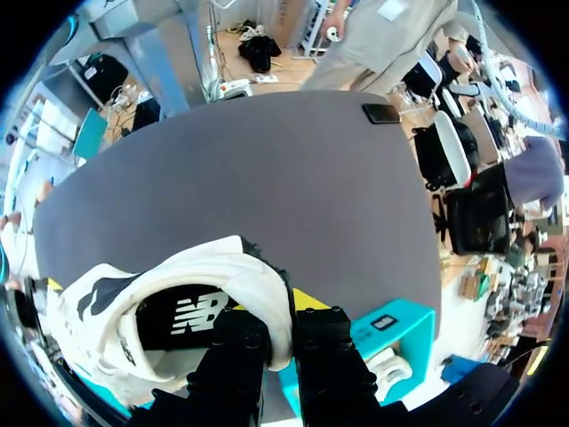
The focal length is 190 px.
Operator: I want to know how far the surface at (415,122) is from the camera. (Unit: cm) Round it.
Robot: 152 cm
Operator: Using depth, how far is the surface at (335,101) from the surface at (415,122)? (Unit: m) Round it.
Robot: 1.85 m
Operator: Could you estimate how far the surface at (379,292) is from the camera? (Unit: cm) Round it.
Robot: 42 cm
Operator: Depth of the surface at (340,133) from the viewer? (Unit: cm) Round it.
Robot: 46 cm
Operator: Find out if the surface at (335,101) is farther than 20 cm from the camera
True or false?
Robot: true
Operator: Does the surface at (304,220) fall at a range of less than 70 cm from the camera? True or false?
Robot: true
